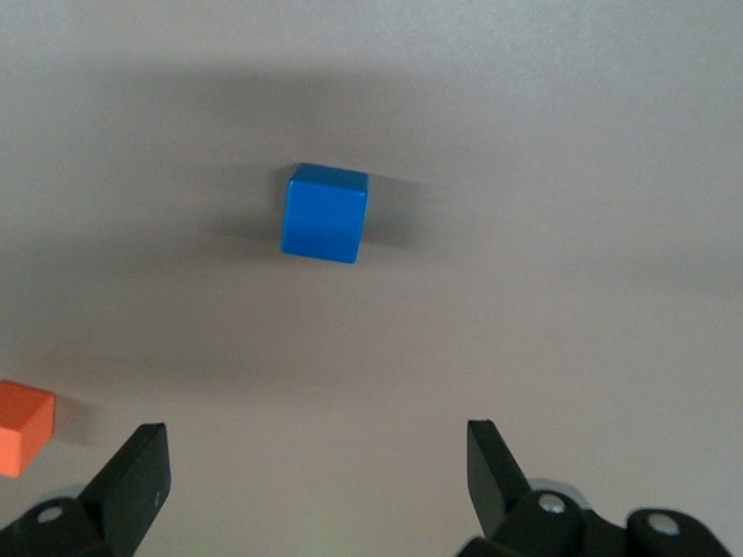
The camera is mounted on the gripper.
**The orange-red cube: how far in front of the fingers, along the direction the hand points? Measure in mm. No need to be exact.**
232 mm or so.

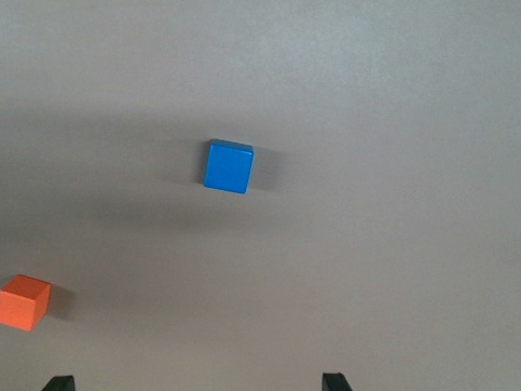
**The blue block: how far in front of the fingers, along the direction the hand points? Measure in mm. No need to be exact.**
324 mm or so.

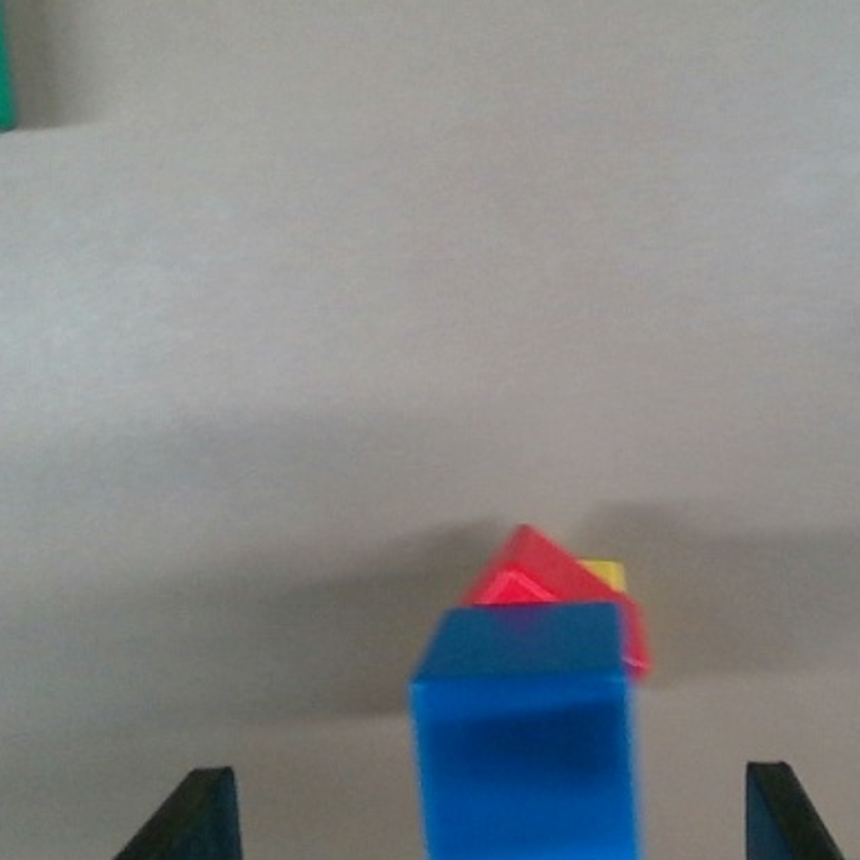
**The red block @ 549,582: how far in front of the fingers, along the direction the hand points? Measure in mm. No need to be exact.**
81 mm or so.

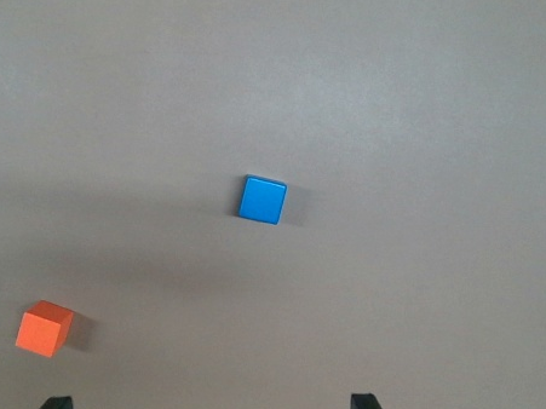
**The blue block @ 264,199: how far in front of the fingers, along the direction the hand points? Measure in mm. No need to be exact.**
416 mm or so.

